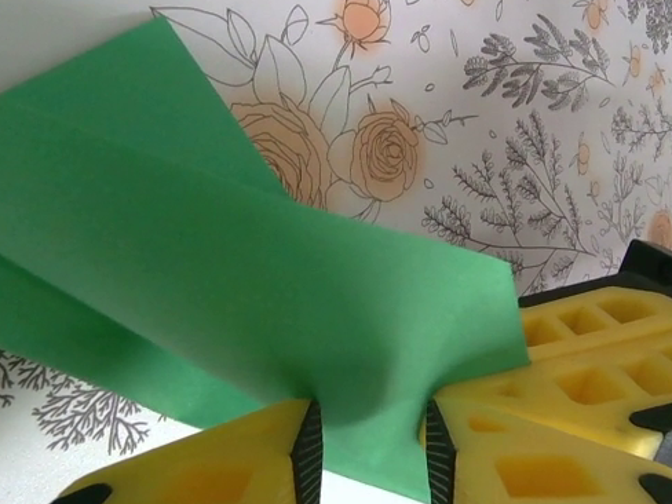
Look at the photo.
Between the surface at (103, 474) and the surface at (384, 58), the one lying at greater depth is the surface at (384, 58).
The picture puts the surface at (397, 238) at a depth of 8.8 cm.
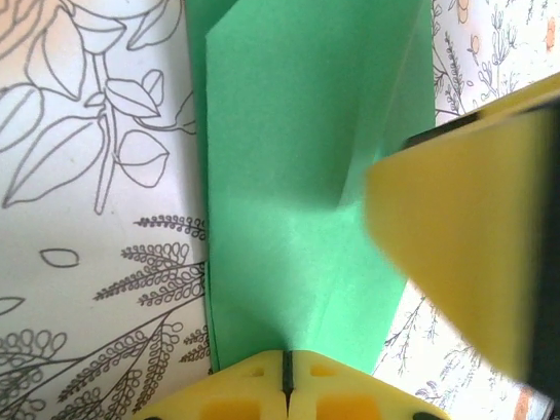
Between the surface at (43, 228) and the surface at (297, 301), the one lying at greater depth is the surface at (297, 301).
The picture puts the surface at (199, 224) at a depth of 7.8 cm.
